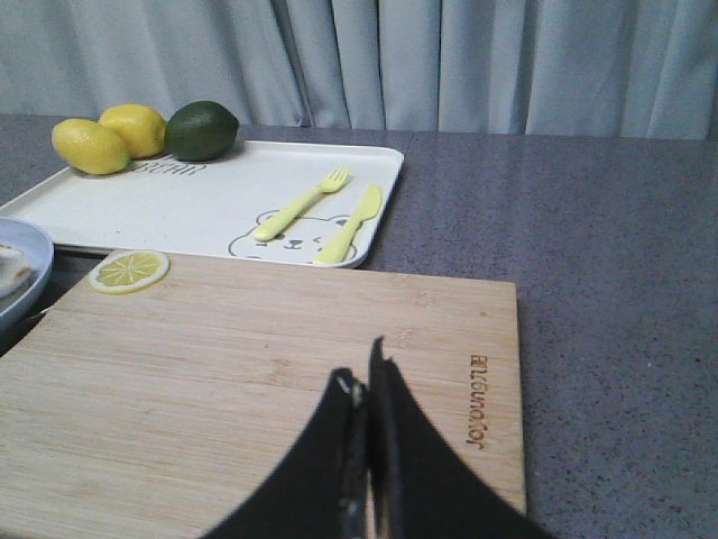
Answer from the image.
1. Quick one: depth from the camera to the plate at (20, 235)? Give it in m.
roughly 0.479 m
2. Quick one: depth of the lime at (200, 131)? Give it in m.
roughly 0.631 m
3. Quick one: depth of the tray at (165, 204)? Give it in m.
roughly 0.568 m
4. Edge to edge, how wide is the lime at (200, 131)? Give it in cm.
roughly 8.0 cm
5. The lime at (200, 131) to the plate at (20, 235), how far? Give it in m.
roughly 0.225 m
